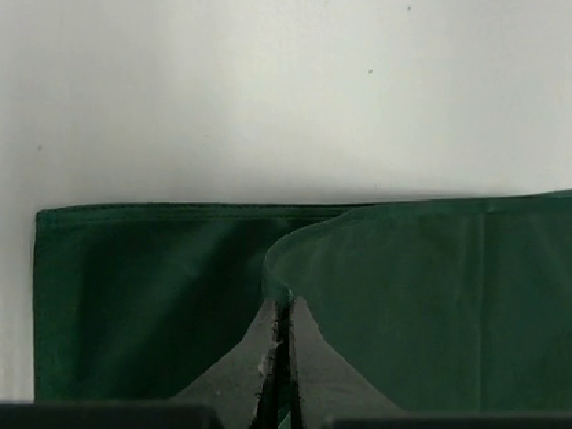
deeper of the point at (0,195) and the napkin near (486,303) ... napkin near (486,303)
